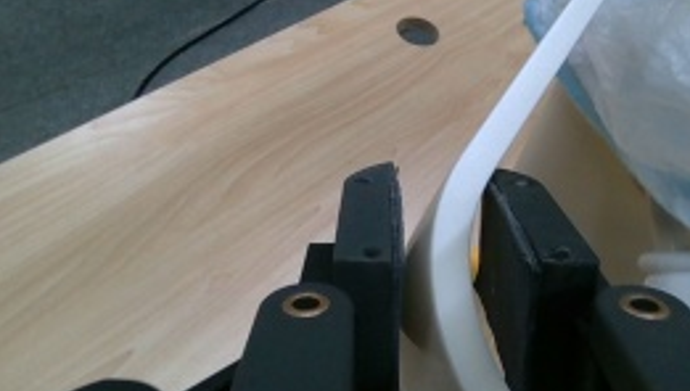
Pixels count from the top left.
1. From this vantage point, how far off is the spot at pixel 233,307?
The camera is 42.3 cm from the spot at pixel 233,307.
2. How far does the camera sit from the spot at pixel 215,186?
That's 48.1 cm.
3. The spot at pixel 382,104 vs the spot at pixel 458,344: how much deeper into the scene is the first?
Estimated 47.7 cm.
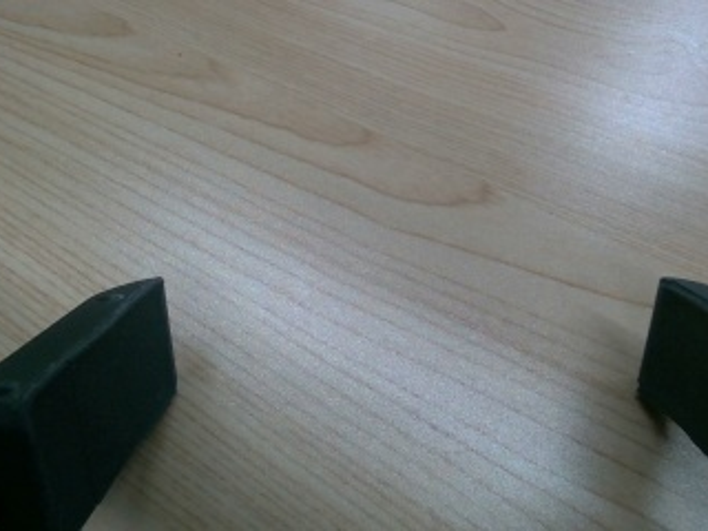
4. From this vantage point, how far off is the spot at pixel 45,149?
The camera is 12.6 cm from the spot at pixel 45,149.
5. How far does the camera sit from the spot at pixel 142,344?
That's 7.6 cm.
